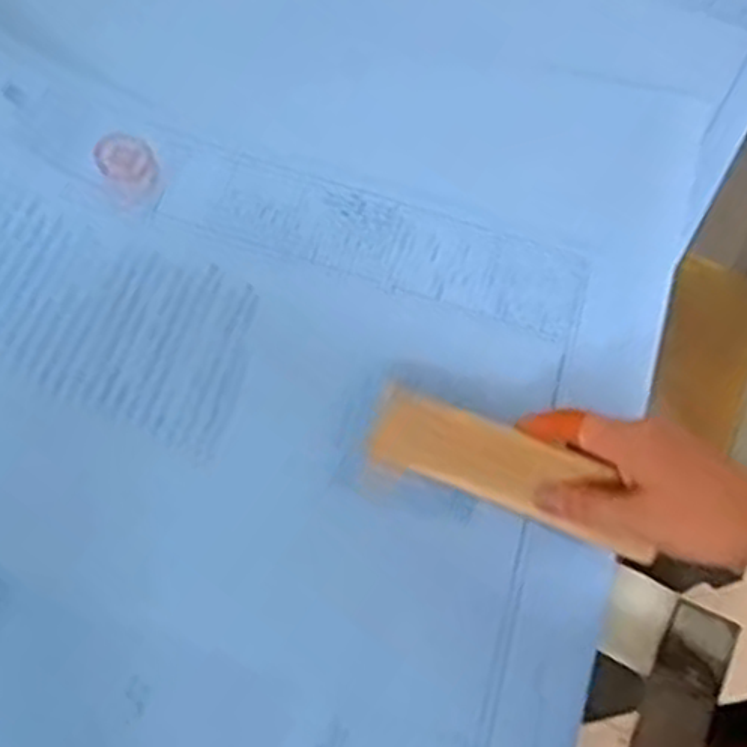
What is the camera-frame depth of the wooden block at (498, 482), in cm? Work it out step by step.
Opposite edges: (368, 447), (655, 553)
Real size across the line of sight ≈ 17.6 cm
Size in pixels = √((655 − 368)² + (553 − 447)²) = 306 px
Focal length ≈ 980 px
Depth = focal length × real size ÷ size in pixels = 980 × 17.6 ÷ 306 = 56.4 cm
